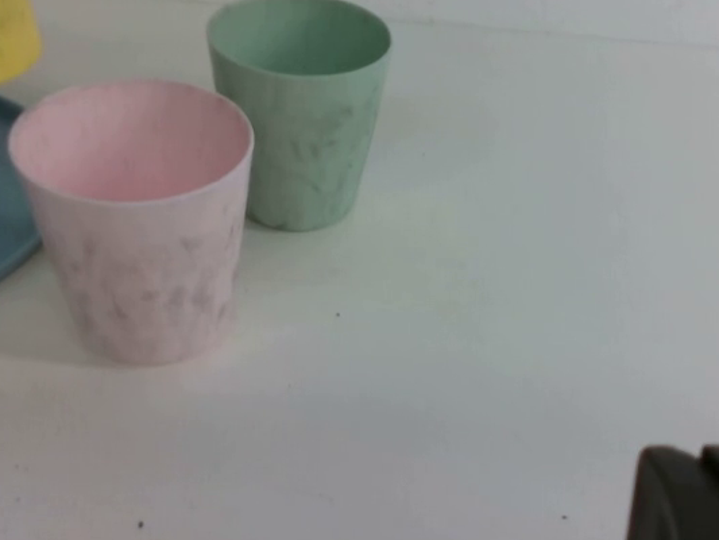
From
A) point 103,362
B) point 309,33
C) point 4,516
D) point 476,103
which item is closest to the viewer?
point 4,516

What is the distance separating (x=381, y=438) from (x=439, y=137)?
0.22 metres

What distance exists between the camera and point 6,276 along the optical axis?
13.39 inches

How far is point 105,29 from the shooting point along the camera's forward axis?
528 mm

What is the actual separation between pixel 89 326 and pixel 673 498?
0.24m

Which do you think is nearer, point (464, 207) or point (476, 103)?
point (464, 207)

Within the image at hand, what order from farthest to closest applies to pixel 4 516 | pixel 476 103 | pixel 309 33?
pixel 476 103 > pixel 309 33 > pixel 4 516

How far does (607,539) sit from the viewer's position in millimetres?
279

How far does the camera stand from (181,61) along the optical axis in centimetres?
50.7

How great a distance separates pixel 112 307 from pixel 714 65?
46.1cm

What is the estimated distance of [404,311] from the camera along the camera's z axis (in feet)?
1.16

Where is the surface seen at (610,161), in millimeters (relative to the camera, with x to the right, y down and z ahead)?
(141, -61, 462)

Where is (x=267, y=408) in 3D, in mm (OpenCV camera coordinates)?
(-34, 52, 306)

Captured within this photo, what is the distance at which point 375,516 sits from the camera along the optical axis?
276 millimetres

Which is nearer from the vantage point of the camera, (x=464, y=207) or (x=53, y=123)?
(x=53, y=123)

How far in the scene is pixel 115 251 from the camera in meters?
0.26

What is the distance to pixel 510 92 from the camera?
51.3cm

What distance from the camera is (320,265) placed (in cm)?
36.9

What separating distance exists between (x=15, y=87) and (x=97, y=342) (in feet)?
0.73

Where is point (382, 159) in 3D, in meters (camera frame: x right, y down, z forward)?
(0.012, -0.059, 0.439)

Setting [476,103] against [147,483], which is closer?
[147,483]

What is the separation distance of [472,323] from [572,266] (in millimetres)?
68

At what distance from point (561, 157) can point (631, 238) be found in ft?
0.24
